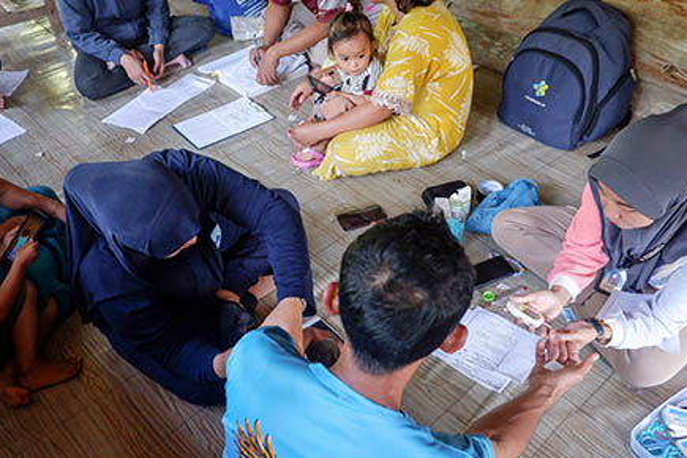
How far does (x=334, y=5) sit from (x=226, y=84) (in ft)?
2.39

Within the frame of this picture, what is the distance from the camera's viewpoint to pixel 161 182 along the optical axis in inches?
56.3

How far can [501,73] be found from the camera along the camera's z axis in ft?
10.4

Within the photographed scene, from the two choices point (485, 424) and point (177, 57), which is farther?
point (177, 57)

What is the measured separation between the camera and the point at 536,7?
286cm

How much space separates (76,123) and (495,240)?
6.91 feet

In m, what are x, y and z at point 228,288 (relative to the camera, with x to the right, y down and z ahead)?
(-0.37, 0.19, 1.87)

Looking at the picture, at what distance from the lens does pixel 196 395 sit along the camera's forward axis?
1.62m

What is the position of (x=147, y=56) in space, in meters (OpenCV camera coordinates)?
(-1.08, -0.95, 3.14)

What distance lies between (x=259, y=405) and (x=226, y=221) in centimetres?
93

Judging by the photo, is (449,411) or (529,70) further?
(529,70)

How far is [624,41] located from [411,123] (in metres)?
0.98

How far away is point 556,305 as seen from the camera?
1639 millimetres

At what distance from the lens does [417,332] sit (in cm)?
87

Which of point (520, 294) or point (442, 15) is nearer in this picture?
point (520, 294)

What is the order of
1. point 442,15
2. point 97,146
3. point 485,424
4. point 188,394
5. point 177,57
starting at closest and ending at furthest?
1. point 485,424
2. point 188,394
3. point 442,15
4. point 97,146
5. point 177,57

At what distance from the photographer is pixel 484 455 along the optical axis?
95cm

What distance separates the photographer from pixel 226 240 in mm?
1761

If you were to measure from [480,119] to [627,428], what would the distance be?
1.61m

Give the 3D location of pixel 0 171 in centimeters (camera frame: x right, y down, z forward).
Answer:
(-156, -26, 258)

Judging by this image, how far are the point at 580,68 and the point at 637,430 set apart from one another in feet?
4.92

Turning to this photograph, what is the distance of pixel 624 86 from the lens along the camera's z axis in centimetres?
258

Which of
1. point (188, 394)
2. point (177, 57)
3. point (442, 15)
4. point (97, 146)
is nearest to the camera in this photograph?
point (188, 394)
